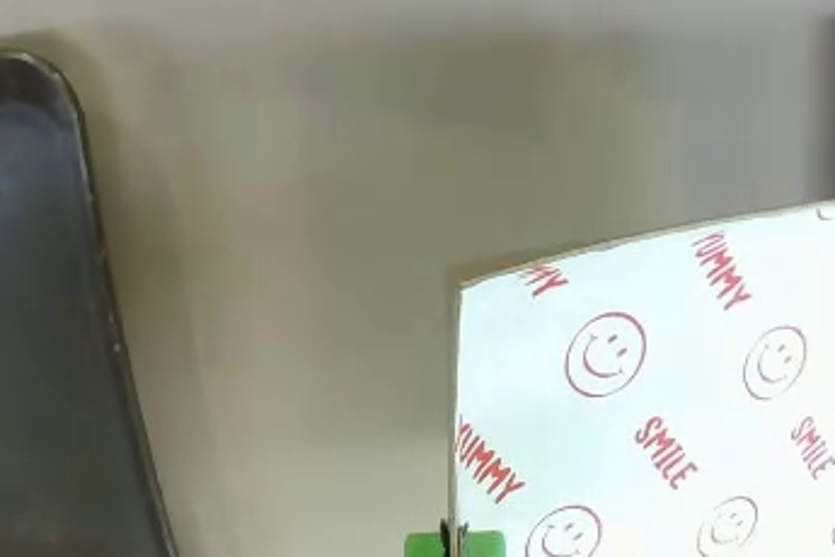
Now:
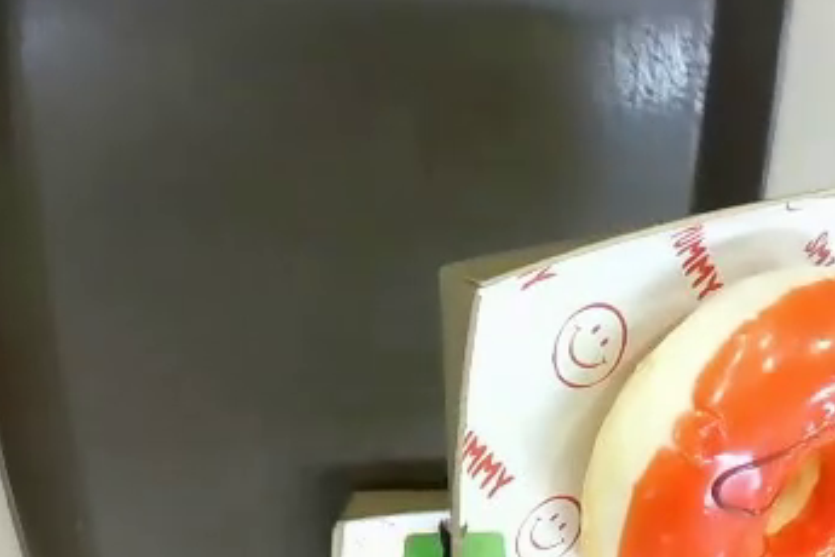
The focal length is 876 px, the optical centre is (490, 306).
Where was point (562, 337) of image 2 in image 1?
moved
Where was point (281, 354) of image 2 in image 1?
out of view
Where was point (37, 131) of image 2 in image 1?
out of view
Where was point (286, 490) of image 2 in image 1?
out of view
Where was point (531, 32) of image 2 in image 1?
out of view
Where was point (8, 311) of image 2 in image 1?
out of view
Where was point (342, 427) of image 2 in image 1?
out of view
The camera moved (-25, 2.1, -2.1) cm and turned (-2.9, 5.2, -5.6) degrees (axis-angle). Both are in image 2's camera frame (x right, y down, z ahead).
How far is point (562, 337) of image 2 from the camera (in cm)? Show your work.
Match in image 1: it moved, so can't triangulate
Depth by eye ≈ 14.6 cm
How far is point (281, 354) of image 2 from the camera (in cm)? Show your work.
Match in image 1: out of view, so can't triangulate
Depth by eye ≈ 32.7 cm
